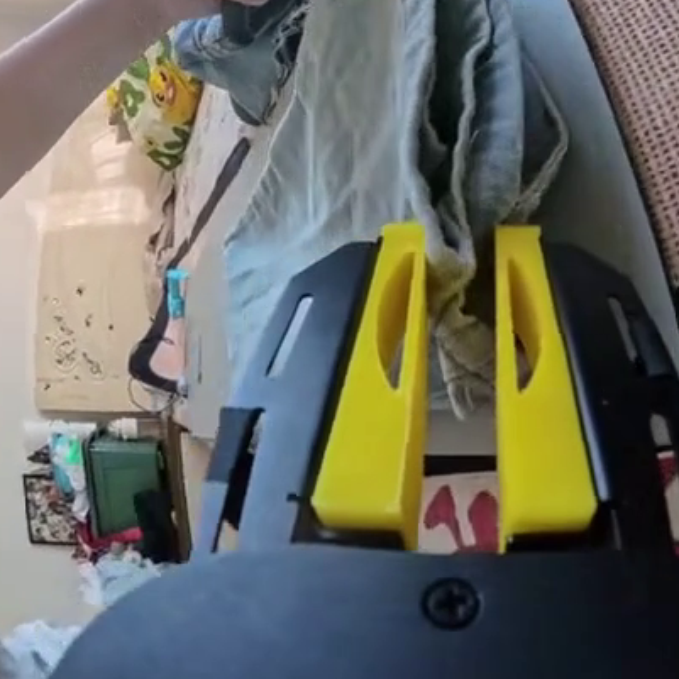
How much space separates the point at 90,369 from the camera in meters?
1.977

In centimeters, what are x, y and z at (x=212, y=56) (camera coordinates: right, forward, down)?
(-18.2, 54.5, -35.1)

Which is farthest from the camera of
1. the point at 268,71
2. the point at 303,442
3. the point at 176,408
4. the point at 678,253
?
the point at 176,408

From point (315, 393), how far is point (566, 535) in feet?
0.147

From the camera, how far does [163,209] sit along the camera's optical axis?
1824 mm

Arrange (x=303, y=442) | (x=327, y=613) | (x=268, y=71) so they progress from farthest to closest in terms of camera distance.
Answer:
(x=268, y=71)
(x=303, y=442)
(x=327, y=613)

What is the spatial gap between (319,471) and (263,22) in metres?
0.544

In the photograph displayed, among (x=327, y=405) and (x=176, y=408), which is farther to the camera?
(x=176, y=408)

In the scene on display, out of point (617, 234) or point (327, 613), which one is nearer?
point (327, 613)

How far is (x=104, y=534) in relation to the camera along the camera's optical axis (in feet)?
5.669

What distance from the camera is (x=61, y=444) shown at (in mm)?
1824

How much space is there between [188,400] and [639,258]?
4.415 ft

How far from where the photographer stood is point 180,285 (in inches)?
55.21

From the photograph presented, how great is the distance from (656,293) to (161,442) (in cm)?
199.1

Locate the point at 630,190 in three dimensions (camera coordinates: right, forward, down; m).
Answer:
(0.100, 0.137, -0.049)

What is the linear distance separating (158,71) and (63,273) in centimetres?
107.3

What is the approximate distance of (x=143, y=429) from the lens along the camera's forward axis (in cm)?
194.4

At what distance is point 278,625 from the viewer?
5.3 cm

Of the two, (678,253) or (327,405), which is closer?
(327,405)

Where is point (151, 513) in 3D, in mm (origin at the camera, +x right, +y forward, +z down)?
(-722, 1745, 667)

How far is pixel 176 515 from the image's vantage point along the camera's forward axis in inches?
68.11

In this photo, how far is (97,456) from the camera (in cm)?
176.1

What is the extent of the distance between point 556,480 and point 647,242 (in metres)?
0.112
